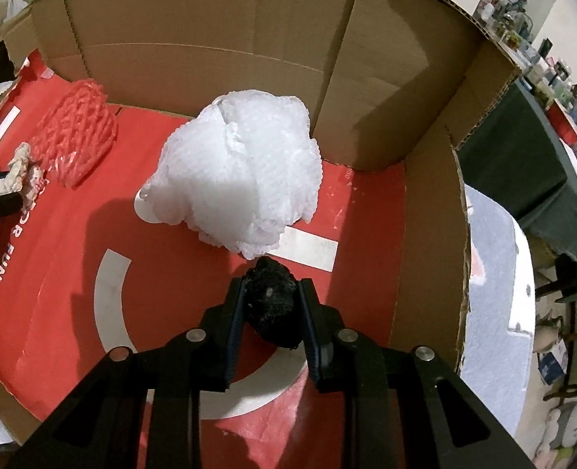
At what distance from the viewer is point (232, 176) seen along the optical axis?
0.097m

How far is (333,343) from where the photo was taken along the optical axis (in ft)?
0.250

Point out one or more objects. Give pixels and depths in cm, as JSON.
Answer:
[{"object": "black fuzzy ball", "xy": [272, 303], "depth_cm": 10.3}]

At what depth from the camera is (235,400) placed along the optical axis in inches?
4.42

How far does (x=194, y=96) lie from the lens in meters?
0.154

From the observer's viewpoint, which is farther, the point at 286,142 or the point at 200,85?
the point at 200,85

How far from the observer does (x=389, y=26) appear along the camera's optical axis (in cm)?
8.3

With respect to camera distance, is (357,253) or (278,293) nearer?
(278,293)

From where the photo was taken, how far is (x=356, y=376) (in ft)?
0.193

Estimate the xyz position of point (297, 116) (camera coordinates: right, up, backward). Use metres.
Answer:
(0.005, 0.057, -0.115)

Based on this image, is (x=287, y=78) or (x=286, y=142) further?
(x=287, y=78)

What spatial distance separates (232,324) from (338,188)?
0.122m

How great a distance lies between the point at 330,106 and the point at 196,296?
0.133 metres

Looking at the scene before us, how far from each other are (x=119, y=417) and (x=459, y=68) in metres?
0.183

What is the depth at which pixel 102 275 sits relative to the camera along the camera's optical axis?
0.120m

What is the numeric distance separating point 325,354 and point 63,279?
0.516ft

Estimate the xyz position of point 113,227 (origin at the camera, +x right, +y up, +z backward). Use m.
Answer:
(-0.109, 0.003, -0.133)

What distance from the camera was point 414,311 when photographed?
9.9 centimetres
